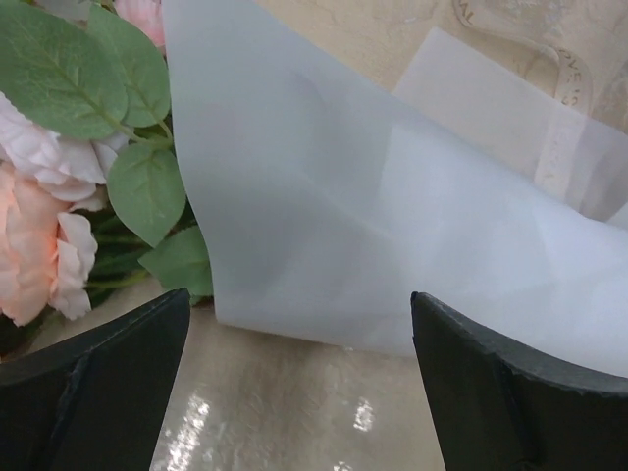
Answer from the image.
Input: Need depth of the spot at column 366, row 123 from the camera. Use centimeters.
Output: 18.8 cm
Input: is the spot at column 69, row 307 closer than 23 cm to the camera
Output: Yes
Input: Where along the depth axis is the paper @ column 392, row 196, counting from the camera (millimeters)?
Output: 167 mm
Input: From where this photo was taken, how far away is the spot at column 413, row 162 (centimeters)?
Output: 18.0 cm
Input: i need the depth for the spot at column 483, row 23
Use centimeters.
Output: 26.6 cm
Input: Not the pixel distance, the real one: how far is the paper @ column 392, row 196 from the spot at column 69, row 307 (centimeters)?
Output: 15.2 cm
